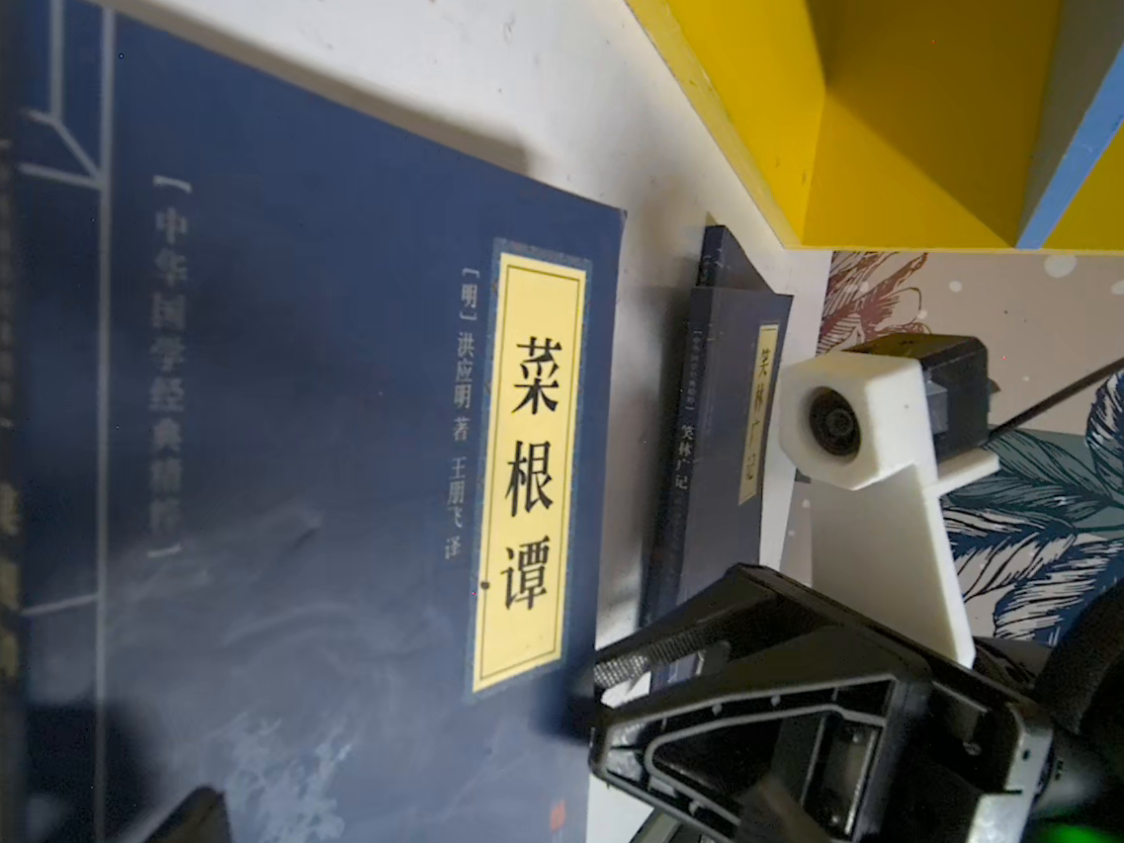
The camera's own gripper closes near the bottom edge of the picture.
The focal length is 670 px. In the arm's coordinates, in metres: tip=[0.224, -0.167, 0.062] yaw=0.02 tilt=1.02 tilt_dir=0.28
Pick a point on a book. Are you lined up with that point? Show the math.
Book: pixel (309, 312)
Where the gripper would land, going straight down: (275, 720)
Gap right in the picture ≈ 0.012 m
Gap up in the picture ≈ 0.065 m
Picture right, in the arm's axes = (cos(yaw), sin(yaw)) = (cos(0.02), sin(0.02)) = (1.000, 0.020)
Picture up, in the arm's axes = (-sin(yaw), cos(yaw)) = (-0.020, 1.000)
Move = gap right * picture right + gap up * picture up = 0.012 * (1.000, 0.020) + 0.065 * (-0.020, 1.000) = (0.011, 0.065) m
Goal = tip + move = (0.224, -0.167) + (0.011, 0.065) = (0.235, -0.102) m
Distance to move = sqrt(0.011^2 + 0.065^2) = 0.066 m
Lined up (within 0.02 m)? 0.066 >= 0.02, so no
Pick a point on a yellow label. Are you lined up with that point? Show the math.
Yellow label: pixel (540, 288)
Where the gripper would land, going straight down: (275, 720)
Gap right in the picture ≈ 0.073 m
Gap up in the picture ≈ 0.067 m
Picture right, in the arm's axes = (cos(yaw), sin(yaw)) = (cos(0.02), sin(0.02)) = (1.000, 0.020)
Picture up, in the arm's axes = (-sin(yaw), cos(yaw)) = (-0.020, 1.000)
Move = gap right * picture right + gap up * picture up = 0.073 * (1.000, 0.020) + 0.067 * (-0.020, 1.000) = (0.072, 0.068) m
Goal = tip + move = (0.224, -0.167) + (0.072, 0.068) = (0.296, -0.099) m
Distance to move = sqrt(0.072^2 + 0.068^2) = 0.099 m
Lined up (within 0.02 m)? 0.099 >= 0.02, so no
